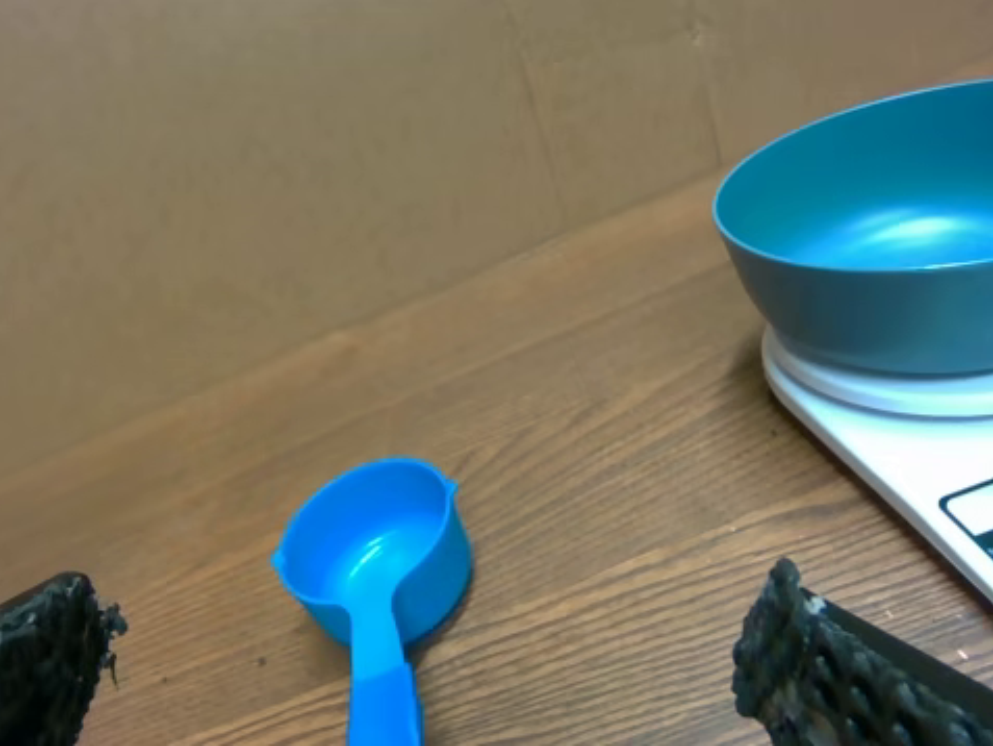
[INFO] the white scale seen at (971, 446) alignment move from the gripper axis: 20.2 centimeters right and 6.4 centimeters down
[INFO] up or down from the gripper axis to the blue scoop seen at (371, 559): down
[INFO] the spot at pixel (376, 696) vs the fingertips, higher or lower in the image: lower
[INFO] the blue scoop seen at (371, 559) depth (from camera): 34.7 centimeters
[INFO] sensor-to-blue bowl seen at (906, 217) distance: 34.1 centimeters
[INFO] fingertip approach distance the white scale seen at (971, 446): 14.4 centimeters
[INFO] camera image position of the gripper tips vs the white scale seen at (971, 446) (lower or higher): lower
